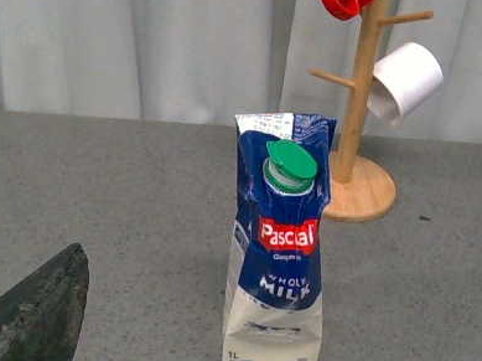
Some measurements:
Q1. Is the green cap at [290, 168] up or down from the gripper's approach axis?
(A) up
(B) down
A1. B

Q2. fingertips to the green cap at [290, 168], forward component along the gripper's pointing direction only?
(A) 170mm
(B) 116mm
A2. A

